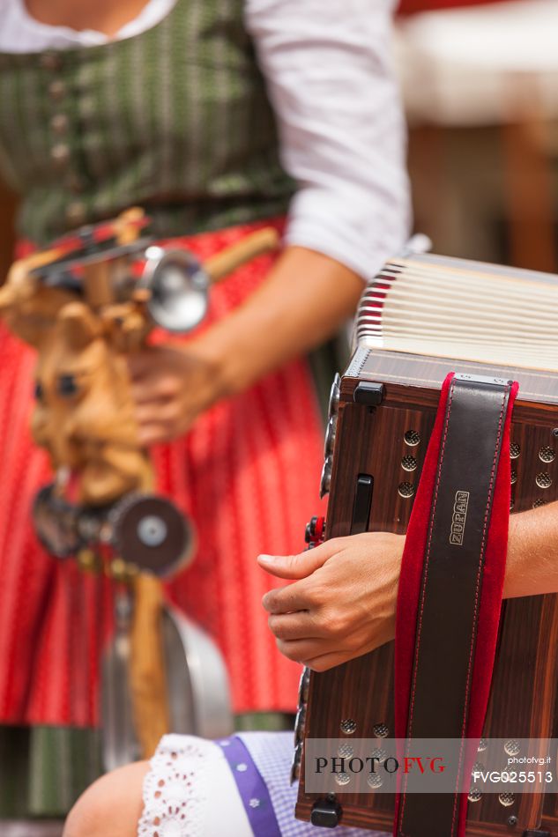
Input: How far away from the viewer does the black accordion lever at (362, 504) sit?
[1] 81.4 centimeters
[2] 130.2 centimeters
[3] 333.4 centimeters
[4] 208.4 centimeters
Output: 2
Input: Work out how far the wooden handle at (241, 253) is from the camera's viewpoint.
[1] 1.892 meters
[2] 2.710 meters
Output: 1
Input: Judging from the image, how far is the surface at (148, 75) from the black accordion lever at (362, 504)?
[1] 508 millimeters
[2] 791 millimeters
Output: 2
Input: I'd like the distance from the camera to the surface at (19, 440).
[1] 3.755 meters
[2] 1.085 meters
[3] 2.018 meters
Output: 3
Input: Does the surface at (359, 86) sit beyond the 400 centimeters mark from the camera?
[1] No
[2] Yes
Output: 1
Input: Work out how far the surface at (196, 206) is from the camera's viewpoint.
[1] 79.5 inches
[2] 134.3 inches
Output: 1
